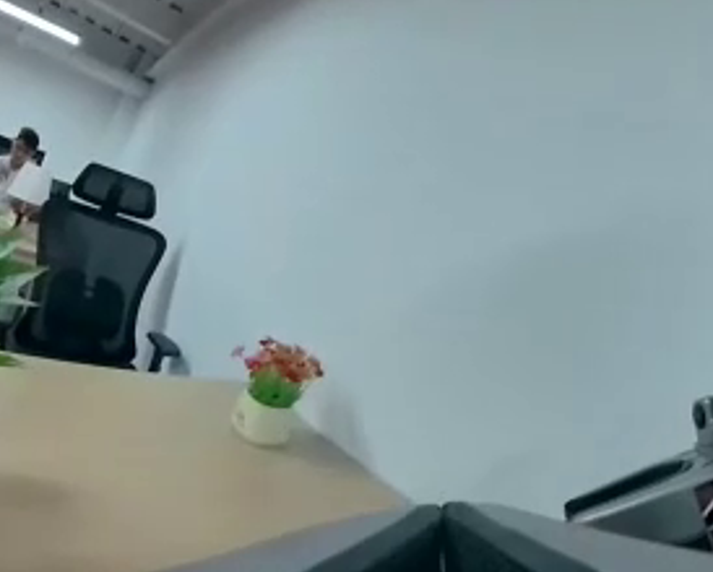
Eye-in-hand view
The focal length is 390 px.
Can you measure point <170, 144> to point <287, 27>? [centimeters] It comes to 162.3 cm.
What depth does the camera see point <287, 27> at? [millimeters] Estimated at 2148 mm.
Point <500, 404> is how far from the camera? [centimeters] It's about 67.2 cm away.
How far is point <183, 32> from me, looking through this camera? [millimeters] Depth: 4862 mm.
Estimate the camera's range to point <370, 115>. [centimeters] Looks like 124.6 cm.
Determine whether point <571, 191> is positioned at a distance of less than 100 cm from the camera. Yep.
